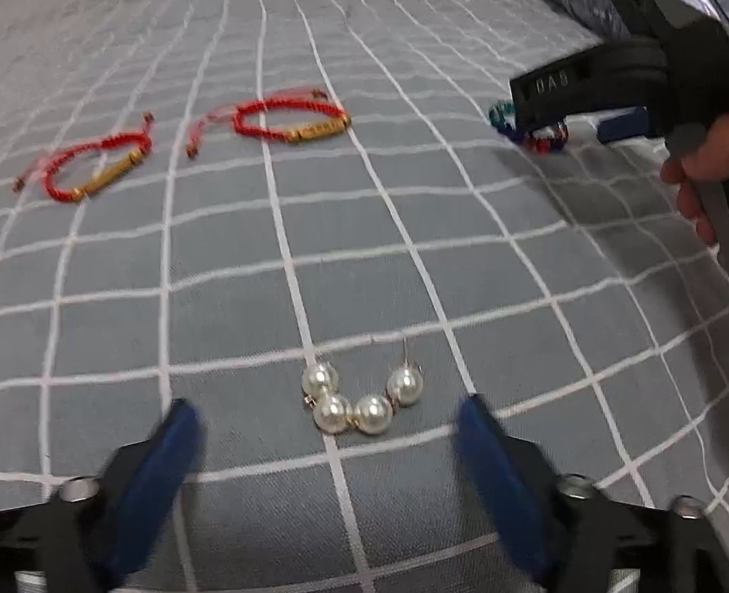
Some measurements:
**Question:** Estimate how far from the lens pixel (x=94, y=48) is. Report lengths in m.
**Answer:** ~0.384 m.

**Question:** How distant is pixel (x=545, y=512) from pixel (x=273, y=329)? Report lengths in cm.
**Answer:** ~10.6 cm.

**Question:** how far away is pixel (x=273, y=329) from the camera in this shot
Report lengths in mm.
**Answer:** ~145 mm.

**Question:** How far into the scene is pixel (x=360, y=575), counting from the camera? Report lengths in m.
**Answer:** ~0.100 m.

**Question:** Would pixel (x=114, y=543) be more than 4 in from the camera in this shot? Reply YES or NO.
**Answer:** NO.

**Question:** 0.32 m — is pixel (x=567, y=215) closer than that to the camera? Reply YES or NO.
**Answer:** YES.

